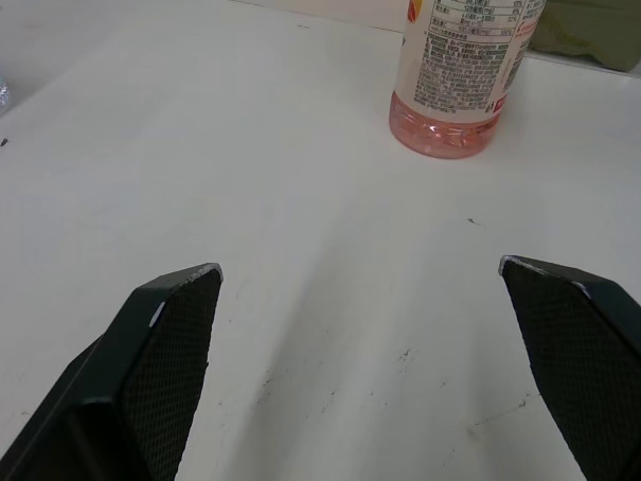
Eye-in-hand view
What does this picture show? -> It shows an open gripper above a marked white surface, with a bottle of pink liquid standing further back.
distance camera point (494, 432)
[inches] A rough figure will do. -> 5 inches
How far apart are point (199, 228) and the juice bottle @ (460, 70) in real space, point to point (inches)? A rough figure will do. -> 6 inches
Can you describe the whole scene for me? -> Two dark gripper fingers with textured inner faces reach in from the lower left and right over a white, scuffed surface. Beyond them, near the top, stands the lower part of a clear bottle with pink contents and a label full of small print. Something olive green is partly visible in the top right corner, and a bit of something shiny shows at the left edge.
